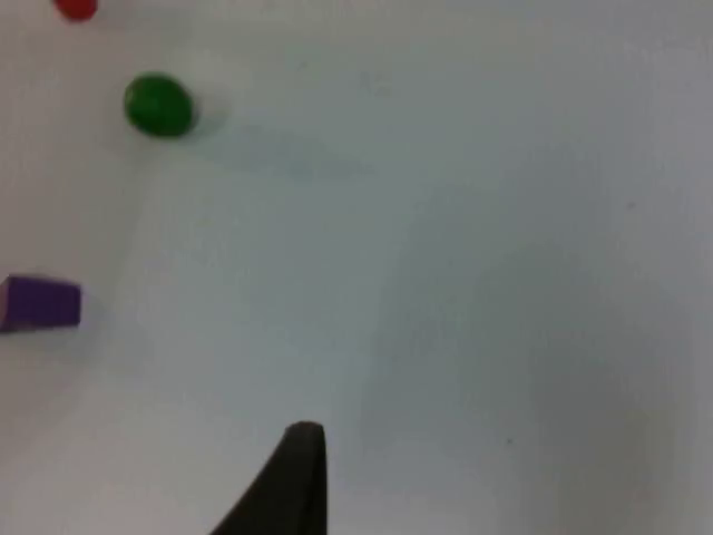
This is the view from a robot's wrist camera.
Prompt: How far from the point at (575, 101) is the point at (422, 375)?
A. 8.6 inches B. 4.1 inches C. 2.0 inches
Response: A.

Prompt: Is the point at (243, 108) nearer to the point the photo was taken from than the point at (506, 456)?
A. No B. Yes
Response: A.

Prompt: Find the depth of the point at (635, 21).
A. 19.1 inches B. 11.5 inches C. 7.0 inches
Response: A.

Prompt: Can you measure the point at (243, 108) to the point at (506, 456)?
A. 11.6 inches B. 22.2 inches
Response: A.

